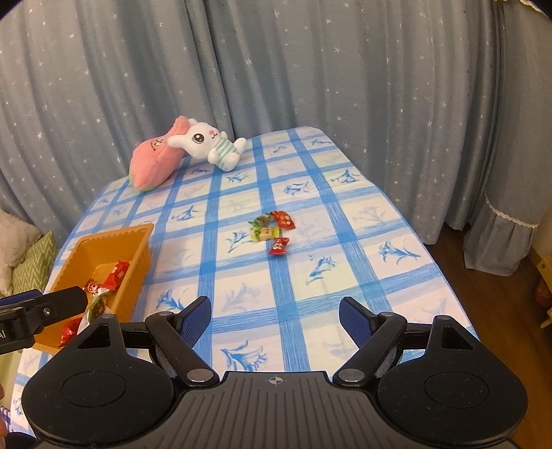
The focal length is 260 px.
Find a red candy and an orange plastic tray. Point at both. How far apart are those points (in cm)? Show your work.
Red candy: at (284, 222), depth ≈ 44.4 cm
Orange plastic tray: at (95, 255), depth ≈ 45.7 cm
Offset across the image ≈ 41.0 cm
Depth offset = 45.7 - 44.4 = 1.3 cm
Distance = sqrt(offset across the image^2 + depth offset^2) = sqrt(41.0^2 + 1.3^2) = 41.0 cm
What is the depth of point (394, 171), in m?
1.106
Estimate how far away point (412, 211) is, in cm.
120.6
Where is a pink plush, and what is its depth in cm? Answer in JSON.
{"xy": [154, 161], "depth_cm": 60.6}
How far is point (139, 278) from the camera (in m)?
0.391
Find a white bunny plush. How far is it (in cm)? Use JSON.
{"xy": [204, 142], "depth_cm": 58.6}
